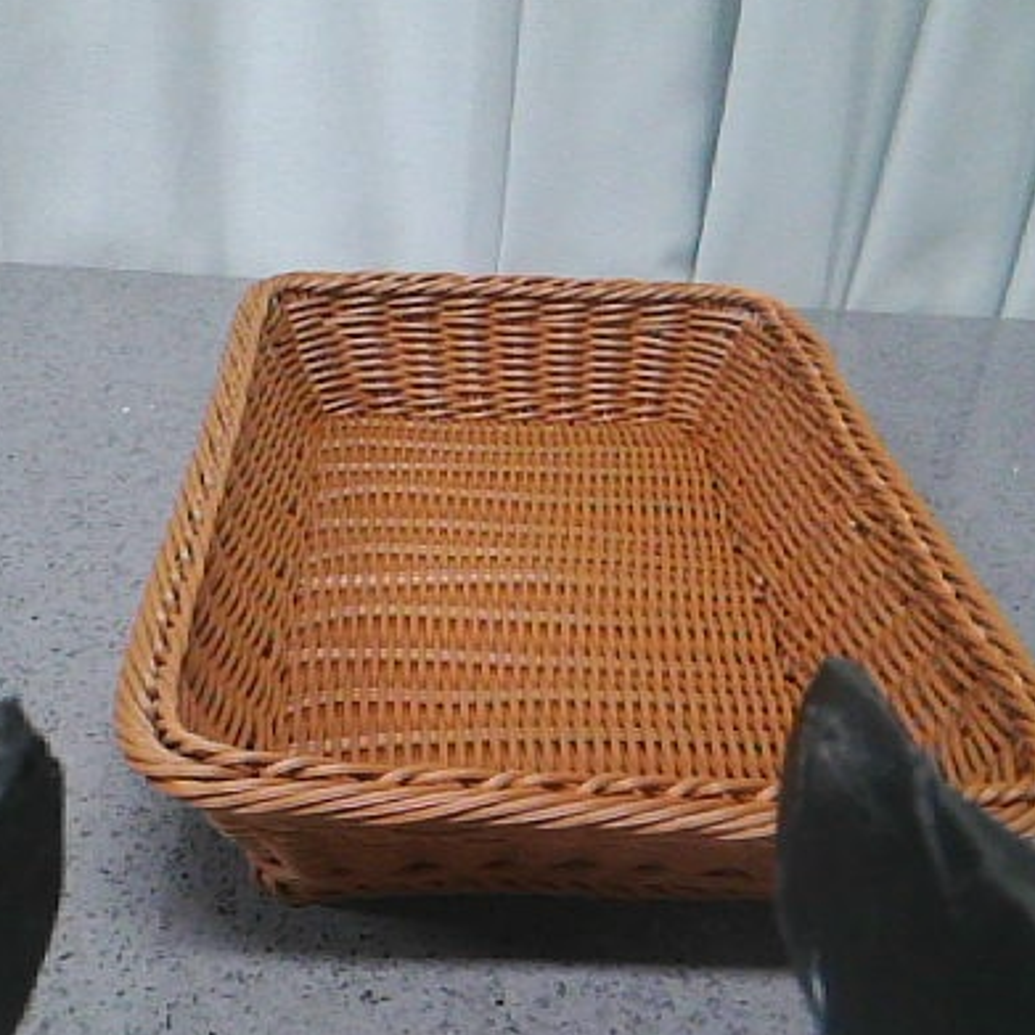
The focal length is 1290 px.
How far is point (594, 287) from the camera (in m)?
0.584
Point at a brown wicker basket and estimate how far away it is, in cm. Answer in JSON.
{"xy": [520, 549], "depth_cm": 49.5}
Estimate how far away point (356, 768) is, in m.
0.300
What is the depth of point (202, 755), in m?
0.301
